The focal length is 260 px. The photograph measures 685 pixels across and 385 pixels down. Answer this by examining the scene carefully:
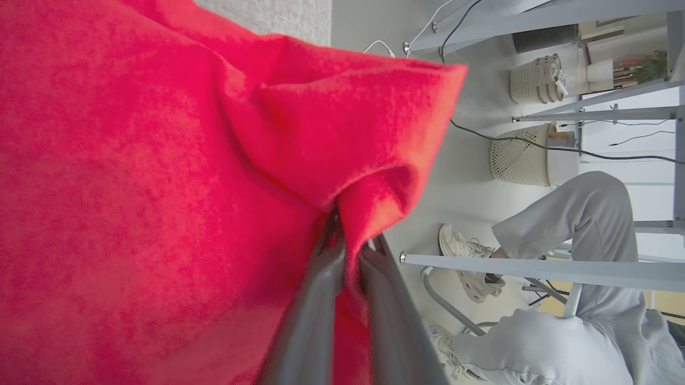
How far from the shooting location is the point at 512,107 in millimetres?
1473

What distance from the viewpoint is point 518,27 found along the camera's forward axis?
0.572m

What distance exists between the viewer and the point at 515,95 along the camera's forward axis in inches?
57.15

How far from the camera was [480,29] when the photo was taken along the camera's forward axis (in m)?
0.648
